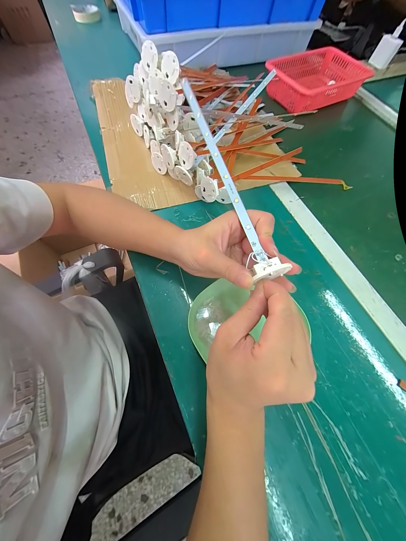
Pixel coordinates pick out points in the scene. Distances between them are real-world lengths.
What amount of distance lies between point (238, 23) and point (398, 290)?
0.76m

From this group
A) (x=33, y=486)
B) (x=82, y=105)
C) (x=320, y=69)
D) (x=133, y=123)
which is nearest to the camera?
(x=33, y=486)

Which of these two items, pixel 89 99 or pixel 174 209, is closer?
pixel 174 209

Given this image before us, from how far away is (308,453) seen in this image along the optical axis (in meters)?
0.21

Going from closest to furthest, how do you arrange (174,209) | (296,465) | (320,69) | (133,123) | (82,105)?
(296,465), (174,209), (133,123), (82,105), (320,69)

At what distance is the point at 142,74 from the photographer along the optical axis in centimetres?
36.9

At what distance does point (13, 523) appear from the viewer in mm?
148

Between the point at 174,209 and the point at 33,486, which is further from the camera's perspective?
the point at 174,209

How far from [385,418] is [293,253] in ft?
0.78

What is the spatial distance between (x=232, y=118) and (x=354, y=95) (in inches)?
19.08

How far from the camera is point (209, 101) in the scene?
0.42 meters

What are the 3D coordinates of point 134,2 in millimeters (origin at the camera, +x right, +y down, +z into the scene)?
(-174, -682, 474)

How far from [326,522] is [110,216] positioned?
1.418 feet

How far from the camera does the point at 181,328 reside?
26.6cm

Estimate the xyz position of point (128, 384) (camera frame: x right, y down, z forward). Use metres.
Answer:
(-0.149, 0.228, 0.370)

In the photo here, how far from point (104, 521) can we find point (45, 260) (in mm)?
1146

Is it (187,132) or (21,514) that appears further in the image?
(187,132)

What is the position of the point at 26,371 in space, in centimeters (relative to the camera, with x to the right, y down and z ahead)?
(-19.1, 10.9, 20.1)

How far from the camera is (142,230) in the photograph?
0.798 feet

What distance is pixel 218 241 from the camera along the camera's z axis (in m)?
0.20

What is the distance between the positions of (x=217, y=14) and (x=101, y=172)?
1.643 feet

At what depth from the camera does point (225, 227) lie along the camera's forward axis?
0.646 feet

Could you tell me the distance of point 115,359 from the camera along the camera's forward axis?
0.37 m
